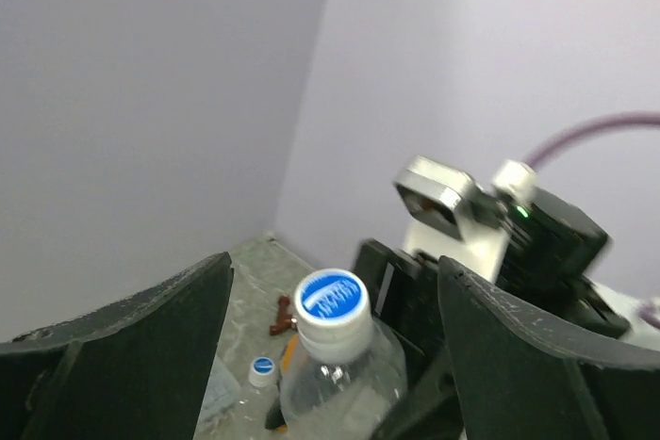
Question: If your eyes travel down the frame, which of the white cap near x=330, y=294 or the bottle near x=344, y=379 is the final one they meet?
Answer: the bottle

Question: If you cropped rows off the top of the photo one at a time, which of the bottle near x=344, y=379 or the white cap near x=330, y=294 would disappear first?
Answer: the white cap

